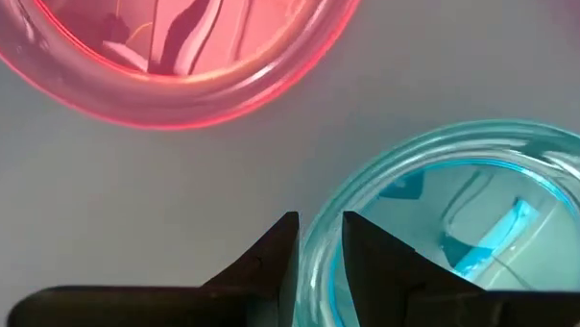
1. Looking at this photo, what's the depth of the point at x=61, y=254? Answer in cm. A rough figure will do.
14 cm
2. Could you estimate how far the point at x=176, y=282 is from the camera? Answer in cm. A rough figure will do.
14 cm
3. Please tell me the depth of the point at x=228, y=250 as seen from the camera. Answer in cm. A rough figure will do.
14 cm
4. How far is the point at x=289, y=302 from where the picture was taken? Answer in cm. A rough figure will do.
7 cm
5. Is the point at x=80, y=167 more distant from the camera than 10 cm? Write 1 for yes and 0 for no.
1
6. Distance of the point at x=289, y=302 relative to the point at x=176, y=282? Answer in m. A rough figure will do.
0.09 m
